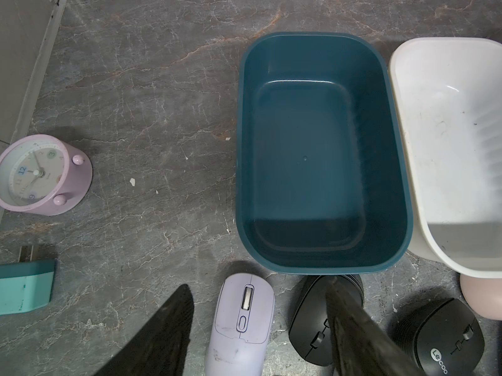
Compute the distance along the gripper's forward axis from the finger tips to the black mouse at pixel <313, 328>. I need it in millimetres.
61 millimetres
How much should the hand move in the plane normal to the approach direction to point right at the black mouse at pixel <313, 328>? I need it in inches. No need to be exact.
right 2 inches / down 5 inches
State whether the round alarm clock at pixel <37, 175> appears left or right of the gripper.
left
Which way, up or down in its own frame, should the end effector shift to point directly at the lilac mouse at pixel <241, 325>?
down
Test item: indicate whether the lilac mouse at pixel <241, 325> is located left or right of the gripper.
left
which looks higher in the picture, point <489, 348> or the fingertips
the fingertips
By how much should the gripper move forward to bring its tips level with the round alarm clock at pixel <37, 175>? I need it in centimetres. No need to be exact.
15 centimetres
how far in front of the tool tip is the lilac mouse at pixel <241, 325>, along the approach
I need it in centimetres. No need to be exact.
6 centimetres
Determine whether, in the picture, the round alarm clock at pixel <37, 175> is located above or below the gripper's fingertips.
above
